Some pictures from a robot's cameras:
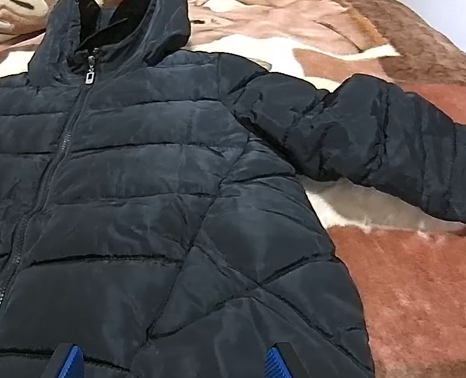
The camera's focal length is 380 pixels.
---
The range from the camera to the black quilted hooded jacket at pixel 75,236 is 270 millimeters.
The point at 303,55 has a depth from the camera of 609 millimeters.
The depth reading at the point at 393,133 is 357 millimeters.
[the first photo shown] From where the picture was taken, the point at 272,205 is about 301 millimeters away.
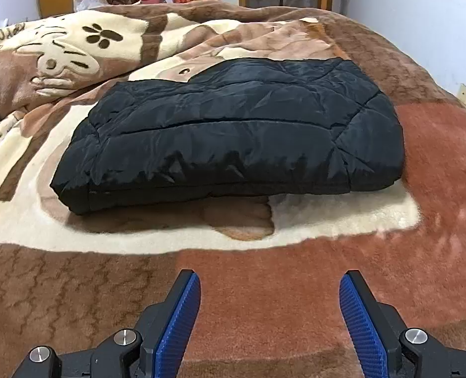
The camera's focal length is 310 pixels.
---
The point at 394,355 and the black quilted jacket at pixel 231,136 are 319 millimeters apart.
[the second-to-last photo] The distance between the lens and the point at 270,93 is 432 millimeters.
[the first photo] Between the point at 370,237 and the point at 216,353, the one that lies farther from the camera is the point at 370,237.
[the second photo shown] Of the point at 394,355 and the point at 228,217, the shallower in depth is the point at 394,355.
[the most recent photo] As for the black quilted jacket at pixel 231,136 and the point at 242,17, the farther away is the point at 242,17.
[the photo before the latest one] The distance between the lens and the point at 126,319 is 212 millimeters.
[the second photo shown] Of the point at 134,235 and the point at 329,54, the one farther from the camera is the point at 329,54.
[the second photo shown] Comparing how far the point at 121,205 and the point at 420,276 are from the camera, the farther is the point at 121,205.
